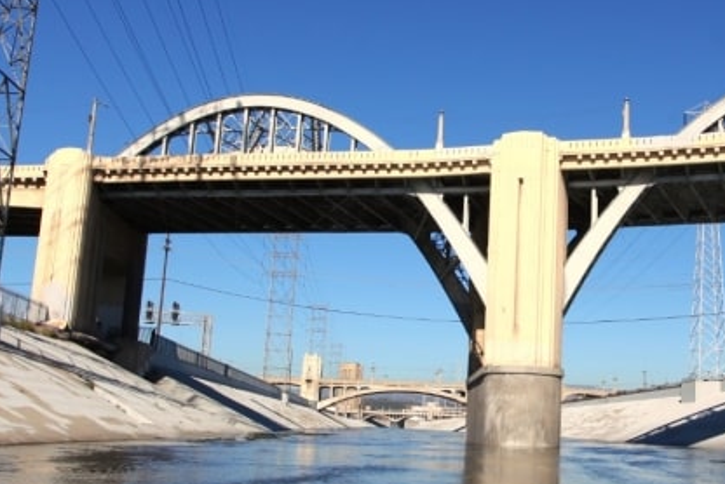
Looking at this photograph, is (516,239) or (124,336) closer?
(516,239)

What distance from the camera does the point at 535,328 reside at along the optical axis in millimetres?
43250

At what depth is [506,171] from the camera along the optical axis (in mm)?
45573

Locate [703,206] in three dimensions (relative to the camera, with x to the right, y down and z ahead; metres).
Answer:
(20.60, -2.15, 52.55)

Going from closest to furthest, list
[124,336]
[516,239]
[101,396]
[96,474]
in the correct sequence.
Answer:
1. [96,474]
2. [101,396]
3. [516,239]
4. [124,336]

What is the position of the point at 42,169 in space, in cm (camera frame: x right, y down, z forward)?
(-1885, -439, 6013)

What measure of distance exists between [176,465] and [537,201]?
94.7 feet

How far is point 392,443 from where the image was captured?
4834 centimetres

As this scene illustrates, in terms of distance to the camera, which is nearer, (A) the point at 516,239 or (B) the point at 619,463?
(B) the point at 619,463

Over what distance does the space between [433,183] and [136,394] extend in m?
18.3

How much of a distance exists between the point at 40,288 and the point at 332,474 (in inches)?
1687

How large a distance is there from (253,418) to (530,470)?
3923cm

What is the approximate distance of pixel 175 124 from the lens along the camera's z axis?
2800 inches

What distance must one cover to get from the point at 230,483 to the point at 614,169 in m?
34.6

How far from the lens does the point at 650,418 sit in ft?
239

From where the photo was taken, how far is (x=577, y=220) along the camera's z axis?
5583cm

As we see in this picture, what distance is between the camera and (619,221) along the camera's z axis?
46.2 metres

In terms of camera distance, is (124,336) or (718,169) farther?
(124,336)

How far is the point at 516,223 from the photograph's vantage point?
1763 inches

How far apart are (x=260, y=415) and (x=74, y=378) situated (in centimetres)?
2808

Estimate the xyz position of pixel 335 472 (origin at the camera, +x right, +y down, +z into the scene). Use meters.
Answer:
(-0.47, 5.00, 20.21)

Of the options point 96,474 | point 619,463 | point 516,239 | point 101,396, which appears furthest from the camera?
point 516,239

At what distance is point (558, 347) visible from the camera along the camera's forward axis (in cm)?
4360
